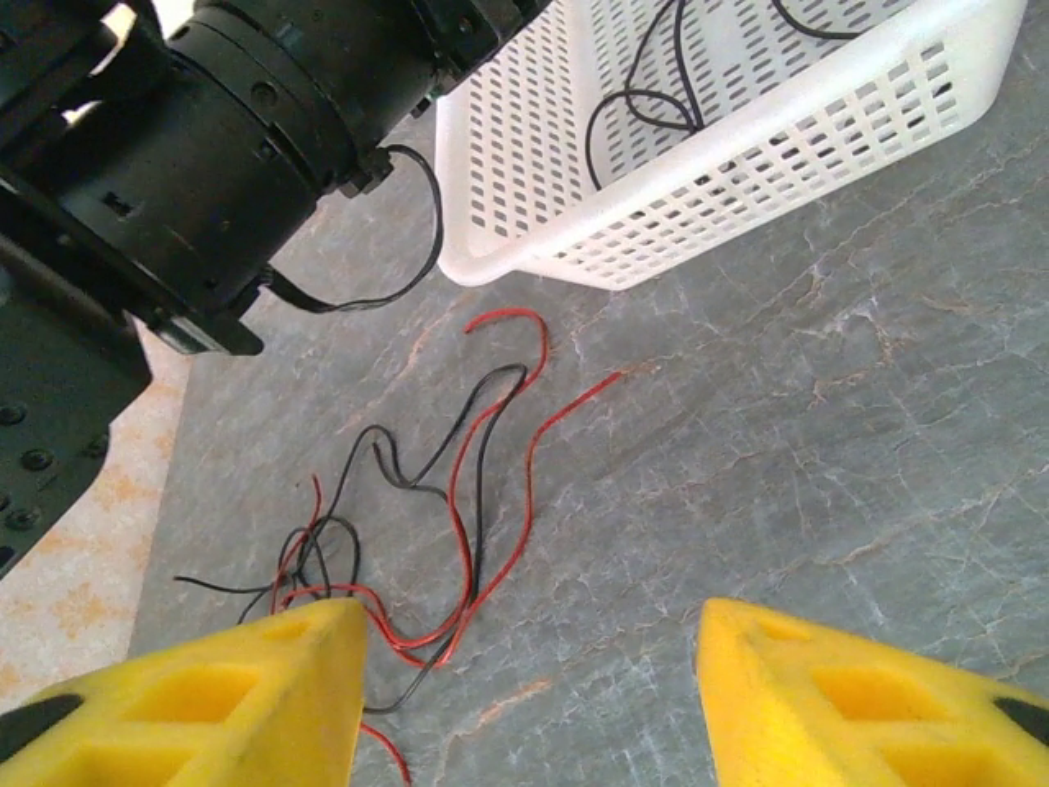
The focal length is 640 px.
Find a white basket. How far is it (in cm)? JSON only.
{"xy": [807, 113], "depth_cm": 20.4}
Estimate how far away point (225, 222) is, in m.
0.17
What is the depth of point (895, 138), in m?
0.25
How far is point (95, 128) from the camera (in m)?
0.15
